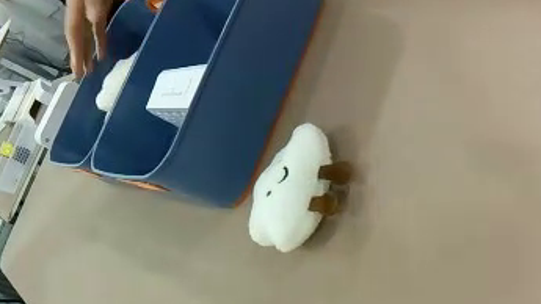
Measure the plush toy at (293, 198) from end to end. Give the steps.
True span: about 9.2 cm
Edges: (258, 244), (330, 151)
Apparent span = sqrt((330 - 258)^2 + (244 - 151)^2) = 118 px
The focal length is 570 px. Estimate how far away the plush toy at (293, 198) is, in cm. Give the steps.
Depth = focal length * true span / apparent span = 570 * 9.2 / 118 = 44.4 cm
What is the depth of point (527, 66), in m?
0.330
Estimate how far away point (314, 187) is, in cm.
41.7
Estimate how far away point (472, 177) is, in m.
0.340
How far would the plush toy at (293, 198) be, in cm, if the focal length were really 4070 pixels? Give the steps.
Depth = focal length * true span / apparent span = 4070 * 9.2 / 118 = 317.3 cm
